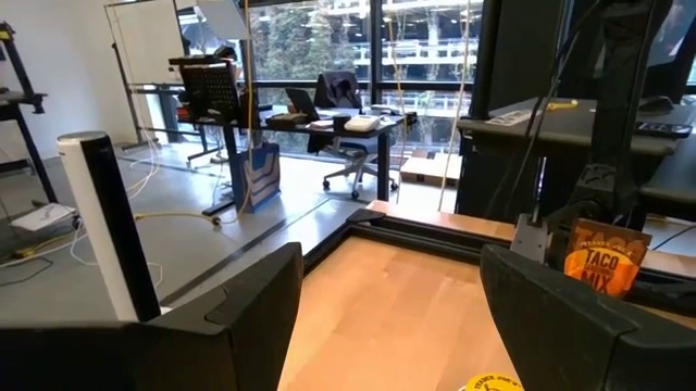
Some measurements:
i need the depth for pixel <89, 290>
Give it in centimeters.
approximately 197 cm
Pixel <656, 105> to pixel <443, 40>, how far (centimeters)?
approximately 254 cm
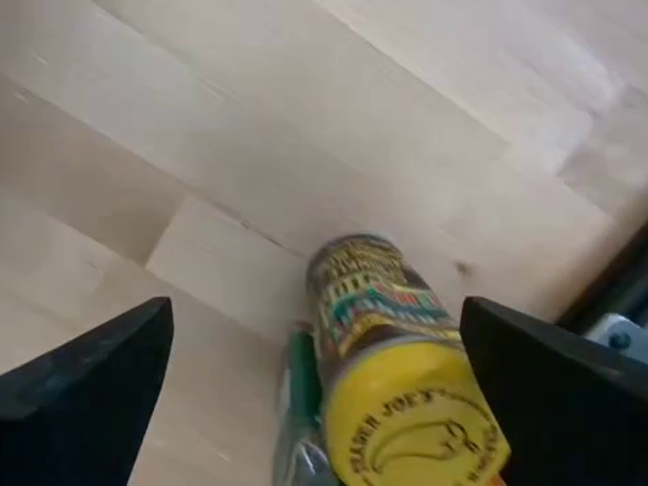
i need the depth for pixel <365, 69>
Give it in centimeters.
approximately 19 cm
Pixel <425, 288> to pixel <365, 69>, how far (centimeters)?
approximately 10 cm
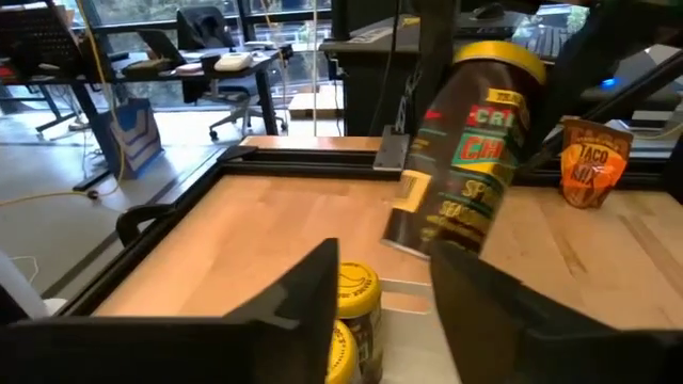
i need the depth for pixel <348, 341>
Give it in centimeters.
approximately 21 cm
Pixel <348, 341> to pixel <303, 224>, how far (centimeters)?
approximately 30 cm
